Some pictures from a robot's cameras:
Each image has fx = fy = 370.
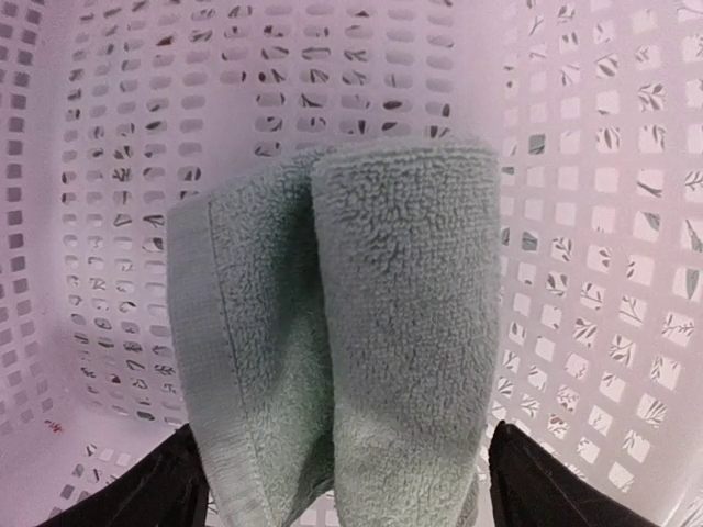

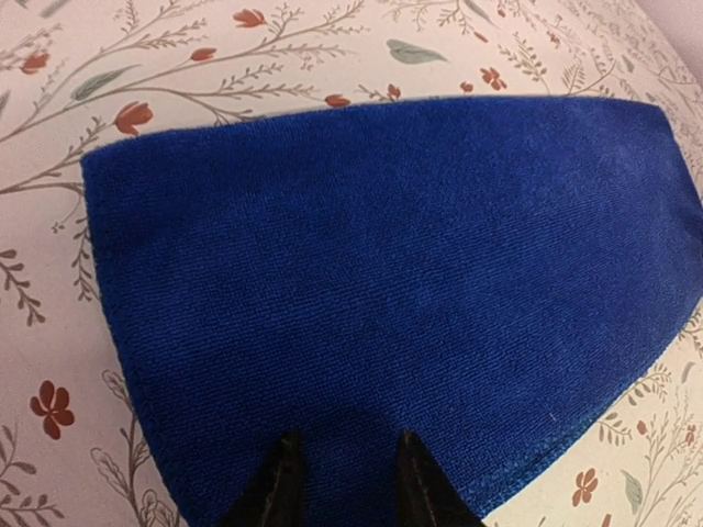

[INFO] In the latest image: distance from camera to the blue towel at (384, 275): 4 inches
